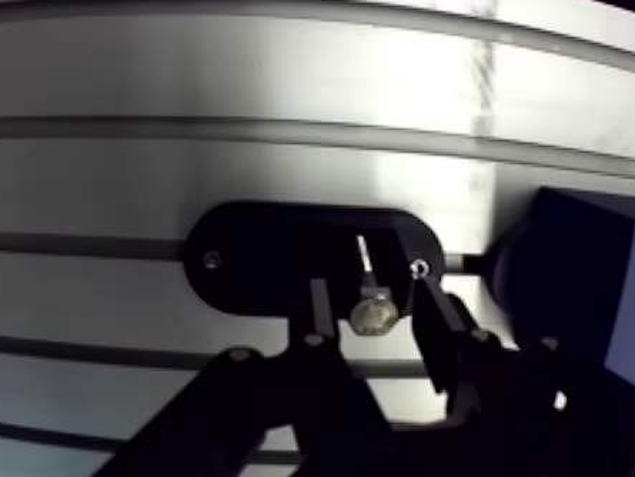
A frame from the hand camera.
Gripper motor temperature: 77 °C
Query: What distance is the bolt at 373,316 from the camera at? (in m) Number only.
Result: 0.177
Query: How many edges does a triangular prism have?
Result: A triangular prism has nine edges.
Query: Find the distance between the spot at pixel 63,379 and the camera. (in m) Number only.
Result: 0.227
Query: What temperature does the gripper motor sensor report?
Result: The gripper motor sensor reports 77 °C.
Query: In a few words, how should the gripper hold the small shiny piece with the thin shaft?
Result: Firmly, by its wider end.
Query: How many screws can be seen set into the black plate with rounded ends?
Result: Two screws can be seen in the plate.
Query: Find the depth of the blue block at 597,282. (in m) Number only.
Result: 0.178
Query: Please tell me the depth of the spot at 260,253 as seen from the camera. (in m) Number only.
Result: 0.210
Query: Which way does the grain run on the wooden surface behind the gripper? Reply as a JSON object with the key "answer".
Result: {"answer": "The surface is not wooden; it looks like silvery metal with long grooves."}
